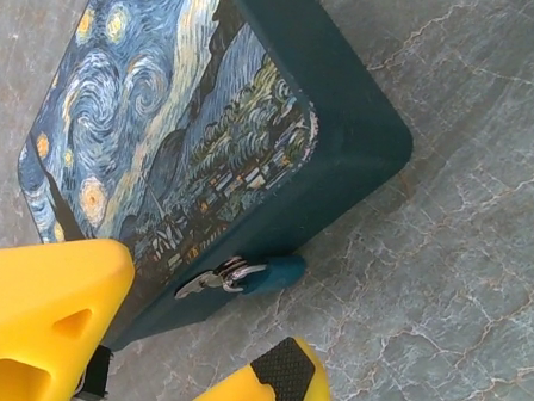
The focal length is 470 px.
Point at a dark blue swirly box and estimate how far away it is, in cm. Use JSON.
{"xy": [212, 123], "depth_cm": 16.0}
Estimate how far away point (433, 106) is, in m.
0.18
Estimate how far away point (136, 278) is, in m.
0.20
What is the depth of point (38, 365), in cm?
7.6
